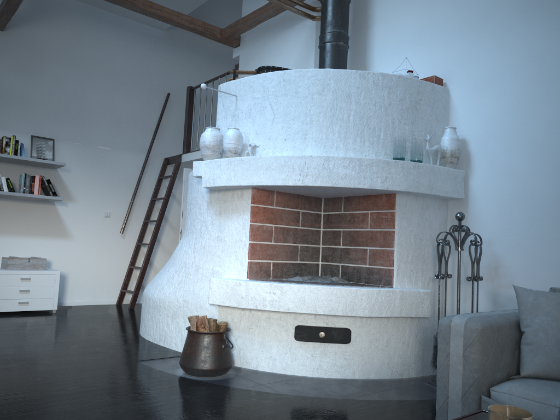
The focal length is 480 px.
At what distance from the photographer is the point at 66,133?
6655 millimetres

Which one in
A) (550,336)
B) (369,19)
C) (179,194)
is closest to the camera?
(550,336)

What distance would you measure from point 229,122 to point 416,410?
2581 mm

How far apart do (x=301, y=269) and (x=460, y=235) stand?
1.30 meters

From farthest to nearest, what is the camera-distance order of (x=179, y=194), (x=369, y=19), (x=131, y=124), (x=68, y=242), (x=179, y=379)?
(x=179, y=194) → (x=131, y=124) → (x=68, y=242) → (x=369, y=19) → (x=179, y=379)

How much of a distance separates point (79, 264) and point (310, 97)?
14.9 feet

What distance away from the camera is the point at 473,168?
150 inches

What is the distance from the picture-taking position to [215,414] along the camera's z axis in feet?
8.56

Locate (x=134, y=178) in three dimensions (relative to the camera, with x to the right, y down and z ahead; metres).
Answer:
(-2.18, -0.48, 7.25)

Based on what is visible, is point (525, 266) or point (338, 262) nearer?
point (525, 266)

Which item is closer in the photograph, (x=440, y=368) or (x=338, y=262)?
(x=440, y=368)

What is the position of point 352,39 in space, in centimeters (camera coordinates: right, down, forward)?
(74, -174, 496)

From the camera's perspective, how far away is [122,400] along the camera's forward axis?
276cm

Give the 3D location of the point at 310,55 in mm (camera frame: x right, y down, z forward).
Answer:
(328, -1640, 5149)

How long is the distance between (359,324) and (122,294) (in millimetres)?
4476

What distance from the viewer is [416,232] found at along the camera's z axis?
3.73 m

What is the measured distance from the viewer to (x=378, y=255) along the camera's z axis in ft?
12.3

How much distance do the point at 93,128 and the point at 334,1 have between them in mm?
4016

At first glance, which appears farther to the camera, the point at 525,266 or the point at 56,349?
the point at 56,349

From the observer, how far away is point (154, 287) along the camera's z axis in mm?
4586

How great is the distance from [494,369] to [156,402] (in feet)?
5.98

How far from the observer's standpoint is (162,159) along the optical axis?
7.55 meters

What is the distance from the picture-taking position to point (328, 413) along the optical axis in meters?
2.72
